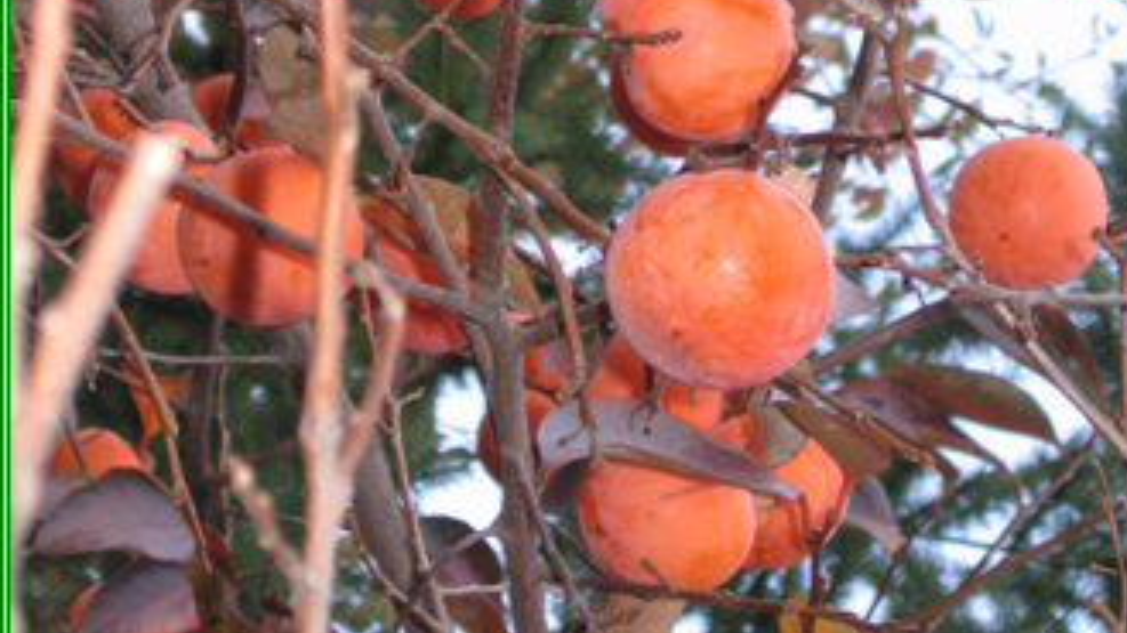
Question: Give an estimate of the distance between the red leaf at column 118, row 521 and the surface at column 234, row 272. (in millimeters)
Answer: 86

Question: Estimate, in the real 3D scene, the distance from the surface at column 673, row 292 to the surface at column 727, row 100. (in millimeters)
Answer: 72

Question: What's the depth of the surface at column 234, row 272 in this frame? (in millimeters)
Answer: 771

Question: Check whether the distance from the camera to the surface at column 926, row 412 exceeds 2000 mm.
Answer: nope

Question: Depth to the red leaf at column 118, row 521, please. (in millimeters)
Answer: 744

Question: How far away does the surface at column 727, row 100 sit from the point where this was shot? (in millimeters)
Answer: 730

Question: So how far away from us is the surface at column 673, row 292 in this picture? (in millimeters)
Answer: 686

